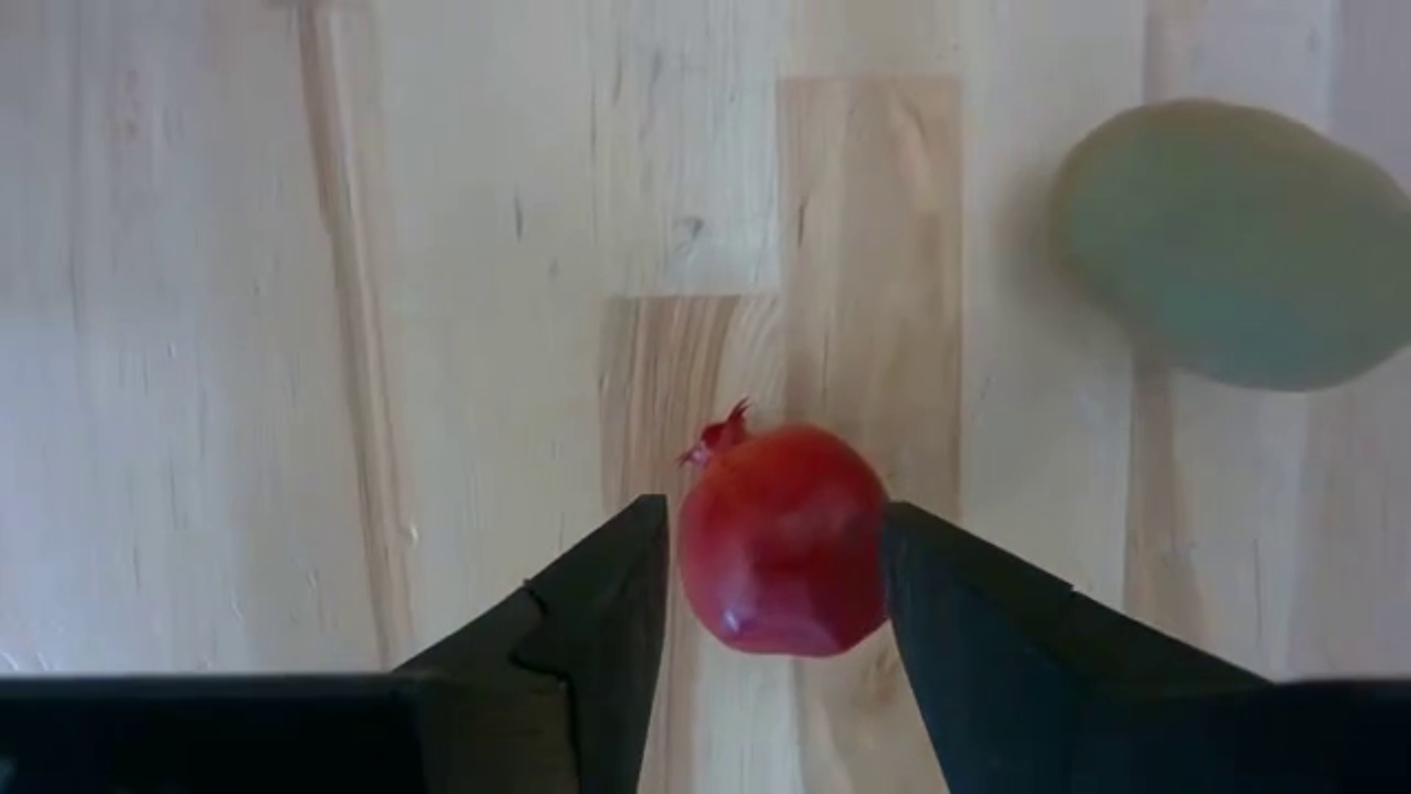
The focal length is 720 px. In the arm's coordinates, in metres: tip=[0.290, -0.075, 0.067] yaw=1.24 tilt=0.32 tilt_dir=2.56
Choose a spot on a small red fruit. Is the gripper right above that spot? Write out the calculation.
Small red fruit: pixel (785, 499)
Spot straight below the gripper: (757, 502)
Error right in the image: about 0.005 m
Error up in the image: about 0.001 m
Image right, in the arm's axes = (cos(yaw), sin(yaw)) = (cos(1.24), sin(1.24)) = (0.325, 0.946)
Image up, in the arm's axes = (-sin(yaw), cos(yaw)) = (-0.946, 0.325)
Move = error right * image right + error up * image up = 0.005 * (0.325, 0.946) + 0.001 * (-0.946, 0.325) = (0.001, 0.005) m
New position = tip + move = (0.290, -0.075) + (0.001, 0.005) = (0.291, -0.070) m
Length of the move = sqrt(0.001^2 + 0.005^2) = 0.005 m
Lined up (within 0.02 m)? 0.005 < 0.02, so yes
